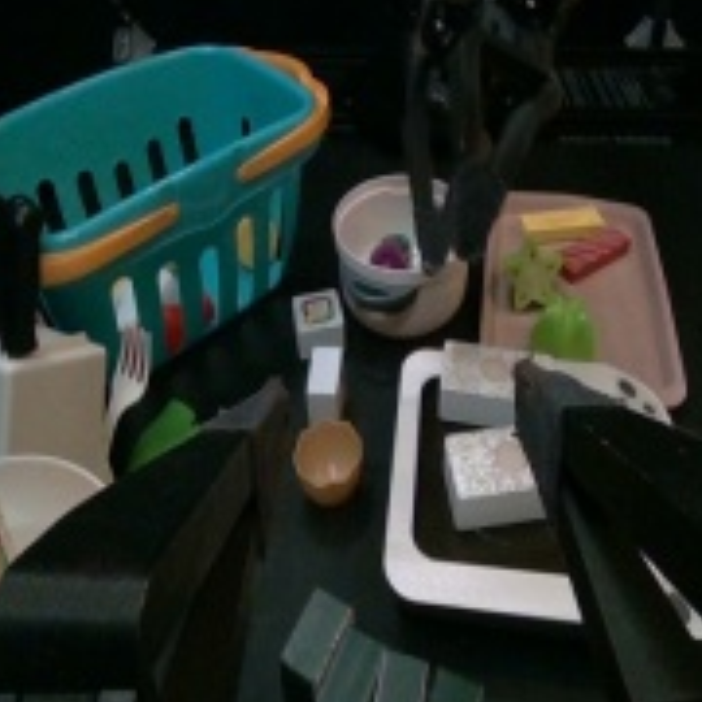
In this picture, how far from the camera is pixel x=594, y=278, in centimetres? Reply in plain English.
The z-distance from the camera to pixel x=594, y=278 is 49.4cm.

Do you think the bowl seen at x=388, y=232 or pixel x=60, y=430 is closer to the camera? Reply in plain English.
Between pixel x=60, y=430 and the bowl seen at x=388, y=232, the nearer to the camera turns out to be pixel x=60, y=430.

Pixel x=586, y=294 is how far from the camera, in centimetres? Reply in plain English.
In camera coordinates, pixel x=586, y=294 has a depth of 48.2cm.

between pixel x=349, y=692 and pixel x=524, y=337 which is further from camera
Reply in plain English.
Of pixel x=349, y=692 and pixel x=524, y=337, the one with the larger depth is pixel x=524, y=337.

Find the distance between pixel x=657, y=302 and the camera. Answer in centimetres. Reply in plain English.
The camera is separated from pixel x=657, y=302 by 46.5cm.

Depth reading at pixel x=91, y=185, in centimetres? Reply in plain English.
Pixel x=91, y=185 lies at roughly 51.2cm from the camera.

